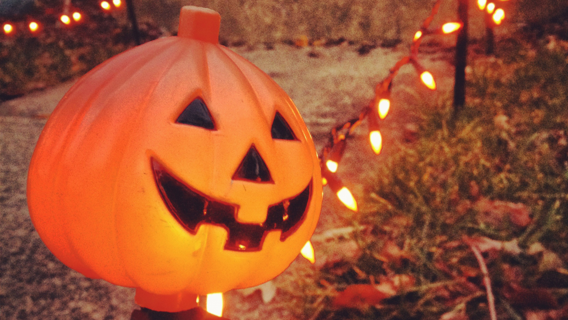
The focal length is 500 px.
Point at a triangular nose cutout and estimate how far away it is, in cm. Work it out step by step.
Pixel: (253, 168)
Endpoints: (242, 159), (271, 181)
Span in pixels = √((271 - 242)² + (181 - 159)²) = 36 px
Actual span ≈ 1.8 cm
Depth = focal length · actual span / span in pixels = 500 · 1.8 / 36 = 25.0 cm
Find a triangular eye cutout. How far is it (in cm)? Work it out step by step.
Pixel: (196, 115)
Endpoints: (183, 110), (214, 123)
Span in pixels = √((214 - 183)² + (123 - 110)²) = 34 px
Actual span ≈ 1.6 cm
Depth = focal length · actual span / span in pixels = 500 · 1.6 / 34 = 23.5 cm
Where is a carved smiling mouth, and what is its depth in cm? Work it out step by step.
Pixel: (226, 213)
Endpoints: (159, 193), (298, 226)
Span in pixels = √((298 - 159)² + (226 - 193)²) = 143 px
Actual span ≈ 6.8 cm
Depth = focal length · actual span / span in pixels = 500 · 6.8 / 143 = 23.8 cm
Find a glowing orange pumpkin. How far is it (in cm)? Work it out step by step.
Pixel: (177, 171)
Endpoints: (29, 184), (316, 159)
Span in pixels = √((316 - 29)² + (184 - 159)²) = 288 px
Actual span ≈ 13.9 cm
Depth = focal length · actual span / span in pixels = 500 · 13.9 / 288 = 24.1 cm
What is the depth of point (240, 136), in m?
0.242
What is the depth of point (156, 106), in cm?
23.7
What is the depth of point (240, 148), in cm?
24.1
